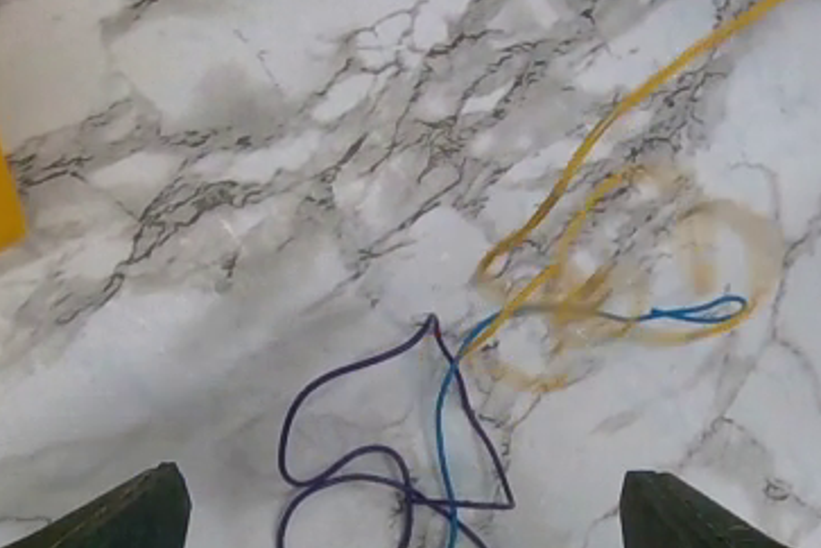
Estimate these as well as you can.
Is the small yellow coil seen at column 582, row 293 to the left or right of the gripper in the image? right
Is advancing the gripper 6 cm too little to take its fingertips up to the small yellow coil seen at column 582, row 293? yep
